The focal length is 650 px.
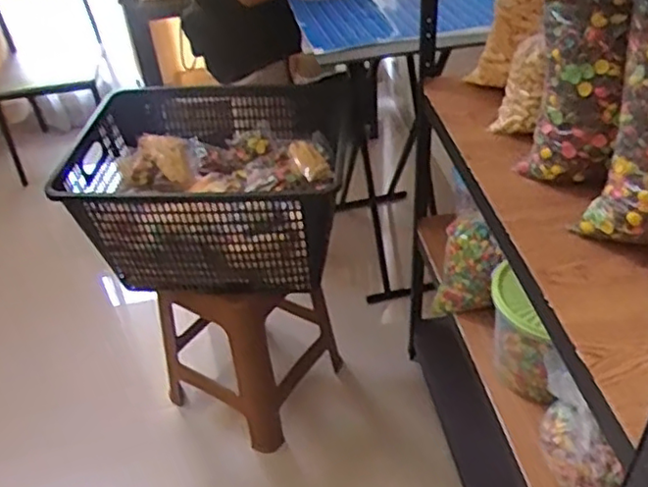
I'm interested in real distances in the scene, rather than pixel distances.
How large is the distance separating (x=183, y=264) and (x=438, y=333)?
0.761 meters

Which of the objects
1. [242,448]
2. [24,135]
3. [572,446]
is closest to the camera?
[572,446]

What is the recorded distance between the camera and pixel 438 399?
176.1 cm

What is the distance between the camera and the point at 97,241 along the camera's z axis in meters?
1.247

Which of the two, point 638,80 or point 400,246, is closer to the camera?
point 638,80

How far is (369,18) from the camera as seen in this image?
1.712m

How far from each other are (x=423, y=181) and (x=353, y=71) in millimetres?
486

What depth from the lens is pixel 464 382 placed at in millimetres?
1690

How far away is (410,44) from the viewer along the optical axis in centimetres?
141.3

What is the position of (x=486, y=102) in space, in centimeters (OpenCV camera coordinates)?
(31.7, -27.4, 126.2)

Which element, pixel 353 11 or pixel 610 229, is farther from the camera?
pixel 353 11

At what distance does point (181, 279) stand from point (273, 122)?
17.75 inches

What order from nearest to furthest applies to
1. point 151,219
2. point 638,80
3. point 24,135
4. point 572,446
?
point 638,80 → point 572,446 → point 151,219 → point 24,135

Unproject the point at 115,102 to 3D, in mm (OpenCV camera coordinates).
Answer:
(-485, -327, 1502)

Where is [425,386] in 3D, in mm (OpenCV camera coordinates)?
(282, 394, 1790)

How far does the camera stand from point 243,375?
4.943 feet

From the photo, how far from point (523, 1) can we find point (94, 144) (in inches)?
35.17

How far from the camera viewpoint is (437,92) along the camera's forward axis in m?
1.288

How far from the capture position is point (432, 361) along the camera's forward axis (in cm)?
175.7

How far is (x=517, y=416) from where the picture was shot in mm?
1265

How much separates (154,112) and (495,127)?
2.675 ft

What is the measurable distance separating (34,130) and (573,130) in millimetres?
2201

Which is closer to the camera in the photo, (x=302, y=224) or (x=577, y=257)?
(x=577, y=257)
